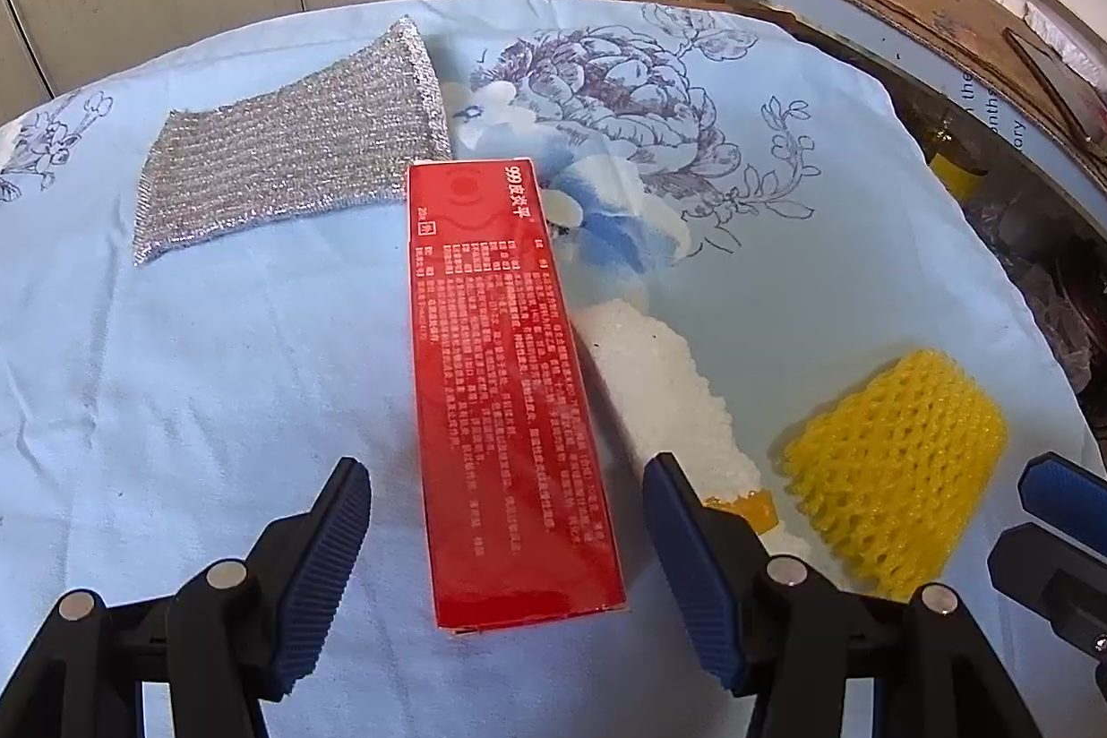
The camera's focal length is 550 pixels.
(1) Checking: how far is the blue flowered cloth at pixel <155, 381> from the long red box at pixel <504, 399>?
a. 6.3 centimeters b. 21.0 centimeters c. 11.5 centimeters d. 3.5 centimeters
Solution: c
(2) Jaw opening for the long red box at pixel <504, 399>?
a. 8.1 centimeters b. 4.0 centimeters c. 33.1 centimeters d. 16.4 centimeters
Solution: b
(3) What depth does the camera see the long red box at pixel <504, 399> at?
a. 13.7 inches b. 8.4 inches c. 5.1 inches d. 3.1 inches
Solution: c
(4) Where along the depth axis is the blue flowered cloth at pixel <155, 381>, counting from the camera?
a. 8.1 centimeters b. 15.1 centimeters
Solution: b
